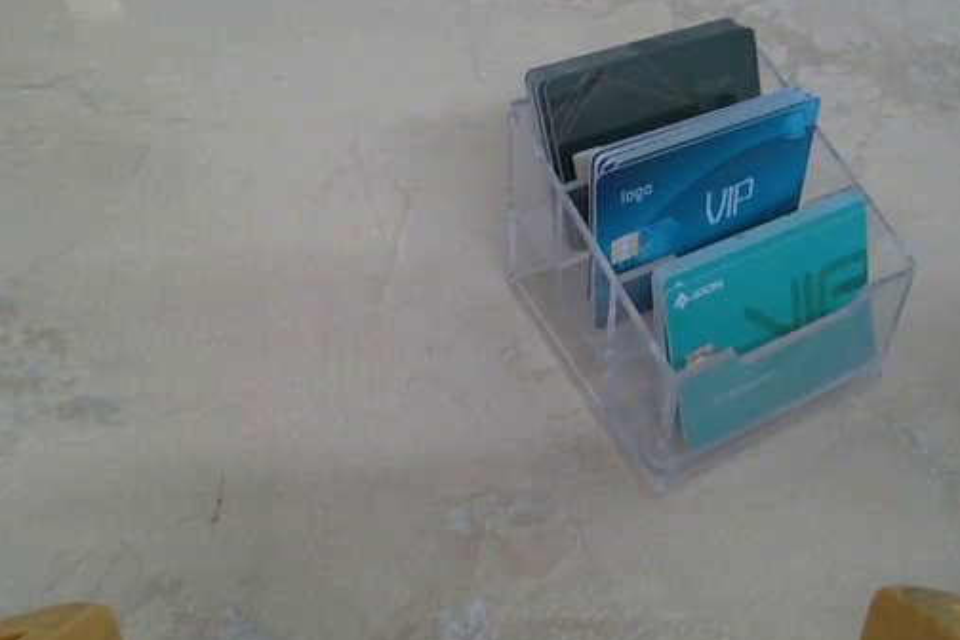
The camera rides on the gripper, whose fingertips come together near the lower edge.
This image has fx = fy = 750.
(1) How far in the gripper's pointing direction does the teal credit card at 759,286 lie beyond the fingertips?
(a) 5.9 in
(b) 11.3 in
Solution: a
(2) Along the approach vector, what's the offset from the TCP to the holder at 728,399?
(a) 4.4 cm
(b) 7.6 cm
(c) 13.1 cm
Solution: c
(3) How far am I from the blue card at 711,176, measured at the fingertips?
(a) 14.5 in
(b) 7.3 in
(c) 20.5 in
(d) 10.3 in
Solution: b
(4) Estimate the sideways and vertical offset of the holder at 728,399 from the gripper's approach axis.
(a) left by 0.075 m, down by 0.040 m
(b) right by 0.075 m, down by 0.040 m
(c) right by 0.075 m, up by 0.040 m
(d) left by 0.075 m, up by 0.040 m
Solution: b
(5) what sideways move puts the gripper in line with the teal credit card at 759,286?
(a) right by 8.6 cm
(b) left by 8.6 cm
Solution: a
